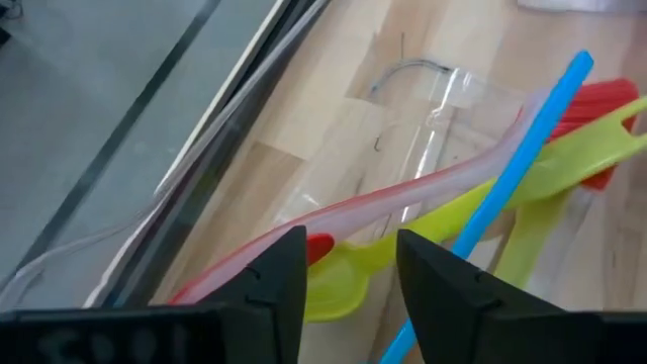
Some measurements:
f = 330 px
Q1. Which one is more in the foreground, point column 269, row 201 or the yellow-green brush seen at column 566, row 167?
A1. The yellow-green brush seen at column 566, row 167

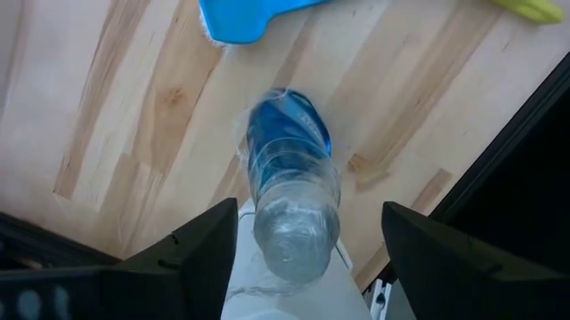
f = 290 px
Q2. Which one is more in the foreground, point column 44, row 184 or the bottle seen at column 291, row 192?
A2. The bottle seen at column 291, row 192

